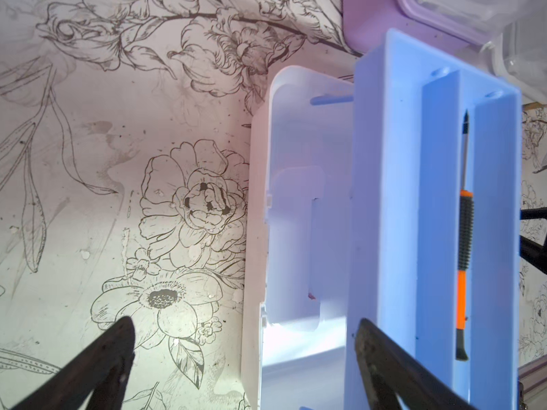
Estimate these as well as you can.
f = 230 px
<question>Distance of the spot at pixel [187, 308] from the lens? Answer in a sentence.</question>
<answer>It's about 7.5 inches away.</answer>
<question>Distance of the spot at pixel [447, 187] from the lens? Answer in a sentence.</question>
<answer>It's about 5.4 inches away.</answer>
<question>Distance of the spot at pixel [296, 394] from the lens? Answer in a sentence.</question>
<answer>It's about 9.6 inches away.</answer>
<question>Distance of the spot at pixel [196, 297] from the lens? Answer in a sentence.</question>
<answer>It's about 7.6 inches away.</answer>
